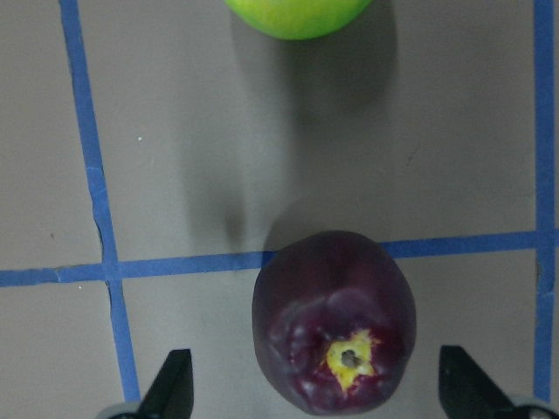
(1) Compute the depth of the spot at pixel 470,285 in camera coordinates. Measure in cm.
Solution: 22 cm
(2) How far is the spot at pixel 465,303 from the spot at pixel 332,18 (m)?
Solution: 0.16 m
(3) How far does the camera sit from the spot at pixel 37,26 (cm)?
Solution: 20 cm
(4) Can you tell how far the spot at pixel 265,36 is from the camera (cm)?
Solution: 20 cm
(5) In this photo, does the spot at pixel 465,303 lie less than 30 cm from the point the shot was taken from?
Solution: Yes
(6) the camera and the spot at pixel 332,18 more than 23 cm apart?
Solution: No
